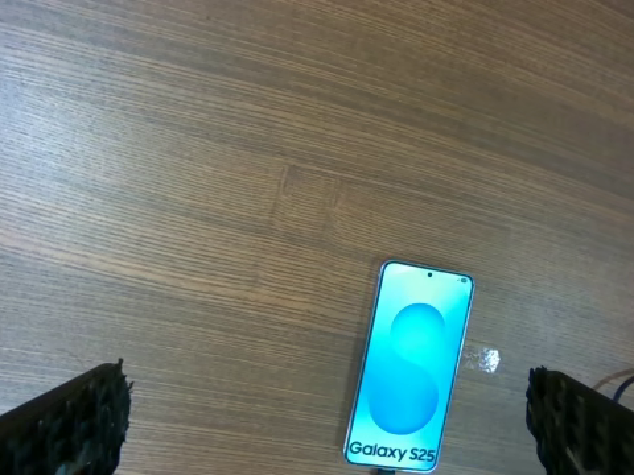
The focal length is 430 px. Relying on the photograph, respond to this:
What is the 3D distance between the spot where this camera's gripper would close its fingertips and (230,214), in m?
0.205

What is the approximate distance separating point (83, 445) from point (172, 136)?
0.743 feet

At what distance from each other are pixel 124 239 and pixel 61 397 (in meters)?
0.215

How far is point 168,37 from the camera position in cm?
27.6

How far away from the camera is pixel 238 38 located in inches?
11.10

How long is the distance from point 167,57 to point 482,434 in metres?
0.348

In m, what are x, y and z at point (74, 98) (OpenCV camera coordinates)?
(-0.149, -0.086, 0.269)

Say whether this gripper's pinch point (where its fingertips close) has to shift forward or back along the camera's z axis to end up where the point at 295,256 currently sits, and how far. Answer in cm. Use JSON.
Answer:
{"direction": "forward", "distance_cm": 19.7}

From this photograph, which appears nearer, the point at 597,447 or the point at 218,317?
the point at 597,447

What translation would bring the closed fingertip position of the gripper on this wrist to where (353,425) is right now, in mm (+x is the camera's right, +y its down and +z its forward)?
(22, 97, 201)

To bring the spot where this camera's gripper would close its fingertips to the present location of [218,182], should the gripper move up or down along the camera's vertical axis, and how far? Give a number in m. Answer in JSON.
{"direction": "up", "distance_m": 0.070}

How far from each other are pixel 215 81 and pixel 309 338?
18.2 cm

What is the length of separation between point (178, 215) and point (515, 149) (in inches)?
9.67

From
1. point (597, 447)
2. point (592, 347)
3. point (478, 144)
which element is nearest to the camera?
point (597, 447)

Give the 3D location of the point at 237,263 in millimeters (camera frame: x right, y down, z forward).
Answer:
(-53, 17, 287)

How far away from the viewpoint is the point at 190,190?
0.281 m

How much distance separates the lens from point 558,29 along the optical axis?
0.315 m

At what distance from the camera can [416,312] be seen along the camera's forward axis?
298mm

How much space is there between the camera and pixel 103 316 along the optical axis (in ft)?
0.904

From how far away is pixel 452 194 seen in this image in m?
0.308

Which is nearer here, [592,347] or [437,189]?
[437,189]

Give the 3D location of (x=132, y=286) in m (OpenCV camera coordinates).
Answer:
(-0.117, 0.032, 0.278)

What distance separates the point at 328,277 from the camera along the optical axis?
0.296 metres

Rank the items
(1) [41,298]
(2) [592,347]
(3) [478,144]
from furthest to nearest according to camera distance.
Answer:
(2) [592,347]
(3) [478,144]
(1) [41,298]

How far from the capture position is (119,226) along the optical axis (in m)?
0.275

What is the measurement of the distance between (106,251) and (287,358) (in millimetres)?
136
